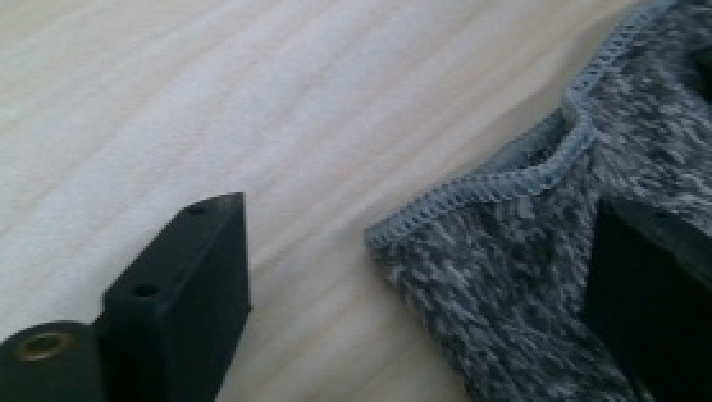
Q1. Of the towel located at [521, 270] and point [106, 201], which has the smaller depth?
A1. the towel located at [521, 270]

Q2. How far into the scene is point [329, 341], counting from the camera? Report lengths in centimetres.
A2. about 11 cm

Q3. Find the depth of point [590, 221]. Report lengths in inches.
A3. about 4 in

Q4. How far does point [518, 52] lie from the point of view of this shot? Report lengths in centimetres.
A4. about 14 cm

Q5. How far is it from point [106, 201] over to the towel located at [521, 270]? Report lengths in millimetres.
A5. about 85 mm

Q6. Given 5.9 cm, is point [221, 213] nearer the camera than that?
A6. no

